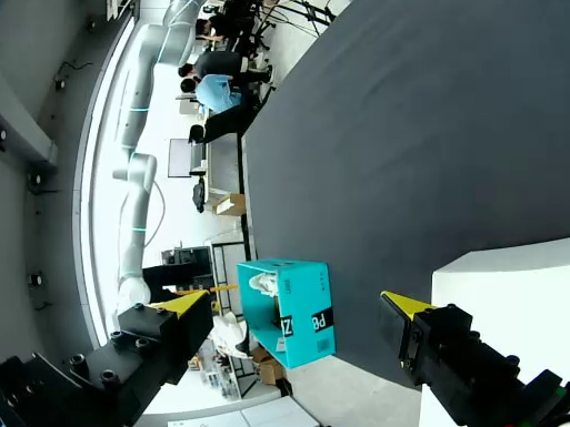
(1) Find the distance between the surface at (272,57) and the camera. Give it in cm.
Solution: 270.7 centimetres
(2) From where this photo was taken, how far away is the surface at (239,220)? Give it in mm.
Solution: 3563 millimetres
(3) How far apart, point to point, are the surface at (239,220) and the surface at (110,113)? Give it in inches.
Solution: 113.8 inches
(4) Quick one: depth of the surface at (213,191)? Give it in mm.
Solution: 2853 millimetres
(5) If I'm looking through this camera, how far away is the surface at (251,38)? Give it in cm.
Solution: 298.7 centimetres
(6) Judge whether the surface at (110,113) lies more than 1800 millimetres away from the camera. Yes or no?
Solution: yes
